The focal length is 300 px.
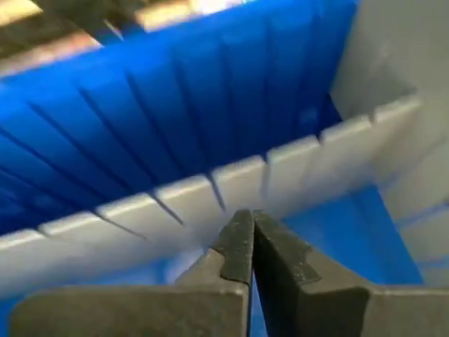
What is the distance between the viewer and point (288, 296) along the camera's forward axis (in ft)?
0.209

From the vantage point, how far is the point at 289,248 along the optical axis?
0.239 feet

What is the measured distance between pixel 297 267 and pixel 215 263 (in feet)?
0.058

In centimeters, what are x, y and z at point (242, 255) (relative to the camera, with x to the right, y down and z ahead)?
(0.4, 2.0, 6.9)

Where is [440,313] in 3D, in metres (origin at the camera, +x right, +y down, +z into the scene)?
(0.025, 0.017, 0.035)

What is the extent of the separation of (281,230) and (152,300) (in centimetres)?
5.7

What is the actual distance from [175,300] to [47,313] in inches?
0.60

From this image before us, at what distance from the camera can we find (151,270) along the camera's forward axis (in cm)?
29.5

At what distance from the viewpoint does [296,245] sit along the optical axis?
0.245ft

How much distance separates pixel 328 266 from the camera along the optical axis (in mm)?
64

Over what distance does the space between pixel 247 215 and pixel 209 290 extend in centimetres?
6.6

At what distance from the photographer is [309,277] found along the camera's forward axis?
6.0 cm

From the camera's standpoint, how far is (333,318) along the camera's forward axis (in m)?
0.044

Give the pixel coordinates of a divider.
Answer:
[201,200]

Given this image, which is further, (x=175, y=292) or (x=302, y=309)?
(x=302, y=309)

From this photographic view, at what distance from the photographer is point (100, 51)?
160 millimetres

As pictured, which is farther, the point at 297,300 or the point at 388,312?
the point at 297,300
